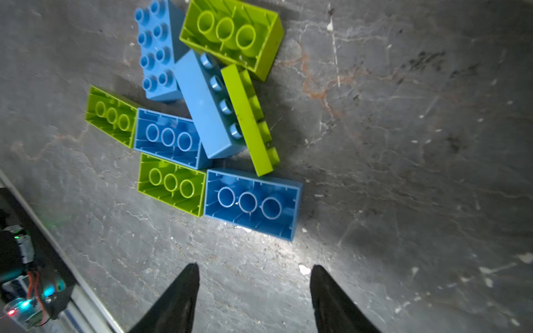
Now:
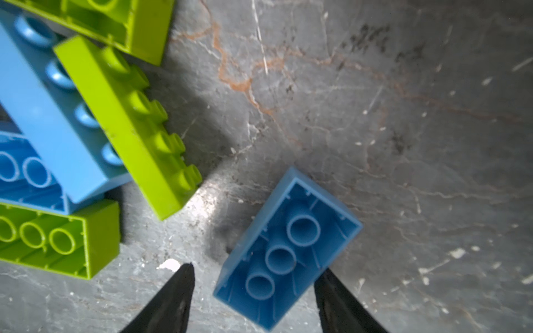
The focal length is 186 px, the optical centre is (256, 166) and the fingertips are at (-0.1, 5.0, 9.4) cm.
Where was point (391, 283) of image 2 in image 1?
[448, 278]
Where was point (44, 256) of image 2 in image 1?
[172, 198]
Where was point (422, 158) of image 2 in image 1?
[479, 158]
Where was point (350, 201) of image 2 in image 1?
[405, 190]
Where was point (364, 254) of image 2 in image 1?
[418, 243]
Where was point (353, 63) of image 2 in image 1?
[411, 79]
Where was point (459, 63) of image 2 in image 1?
[515, 78]
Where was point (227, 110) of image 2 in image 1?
[306, 112]
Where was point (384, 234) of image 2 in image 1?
[439, 225]
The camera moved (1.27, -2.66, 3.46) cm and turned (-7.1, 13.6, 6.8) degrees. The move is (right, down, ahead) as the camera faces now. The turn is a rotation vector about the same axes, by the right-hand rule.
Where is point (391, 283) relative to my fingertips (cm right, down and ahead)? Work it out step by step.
Same point in image 1: (448, 278)
Lens distortion: small
Corrected for the turn = (448, 278) rotated by (7.1, -13.6, -6.8) degrees = (375, 217)
Disparity in y = 217 − 283 = -66 px
Pixels from centre = 217 − 166 = 51 px
Depth = (focal length × move down − pixels from centre × move ahead) ÷ disparity = (186 × (-2.66) − 51 × 3.46) ÷ (-66) = (-494.76 − 176.46) ÷ (-66) = -671.22 ÷ (-66) = 10.2 cm
Right of the camera ≈ 7.5 cm
Down from the camera ≈ 6.0 cm
From the fingertips = (right, down, depth) − fingertips = (7.5, 6.0, 10.2) − (-0.1, 5.0, 9.4) = (7.6, 1.0, 0.8) cm
Between the fingers? no
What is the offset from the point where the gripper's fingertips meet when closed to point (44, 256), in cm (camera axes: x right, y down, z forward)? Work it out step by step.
Same point in image 1: (172, 198)
Lens distortion: small
Corrected for the turn = (172, 198) rotated by (7.1, -13.6, -6.8) degrees = (117, 191)
Disparity in x = 117 − 44 = 73 px
Pixels from centre = 117 − 256 = -139 px
Depth = (focal length × move right − pixels from centre × move ahead) ÷ disparity = (186 × 1.27 − (-139) × 3.46) ÷ 73 = (236.22 − (-480.94)) ÷ 73 = 717.16 ÷ 73 = 9.8 cm
Right of the camera ≈ -11.3 cm
Down from the camera ≈ 4.5 cm
From the fingertips = (right, down, depth) − fingertips = (-11.3, 4.5, 9.8) − (-0.1, 5.0, 9.4) = (-11.2, -0.5, 0.4) cm
Between the fingers? no
